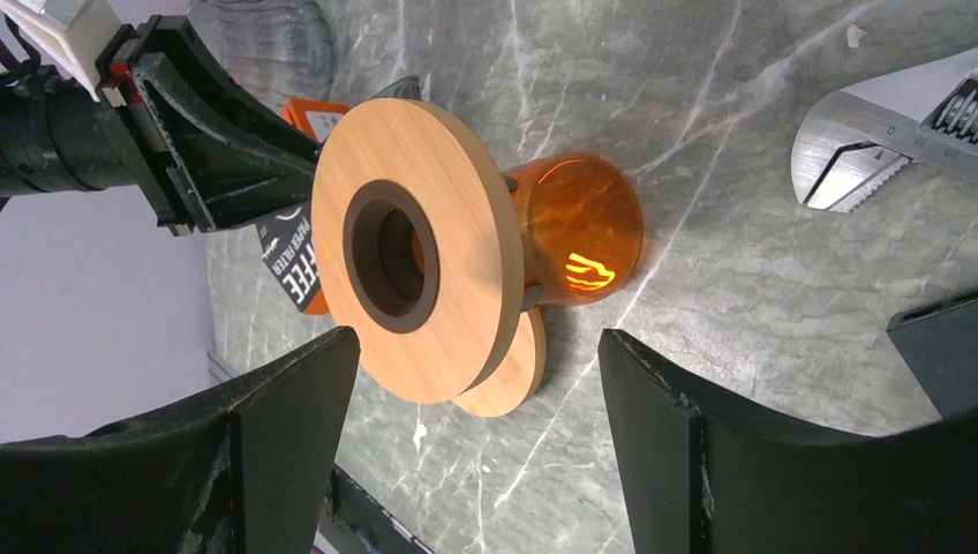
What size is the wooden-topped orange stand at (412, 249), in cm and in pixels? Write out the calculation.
True span ≈ 14.3 cm
Opposite edges: (313, 218), (579, 303)
Apparent span = √((579 - 313)² + (303 - 218)²) = 279 px
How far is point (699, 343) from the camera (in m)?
0.267
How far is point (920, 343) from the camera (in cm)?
18.4
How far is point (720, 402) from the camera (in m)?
0.086
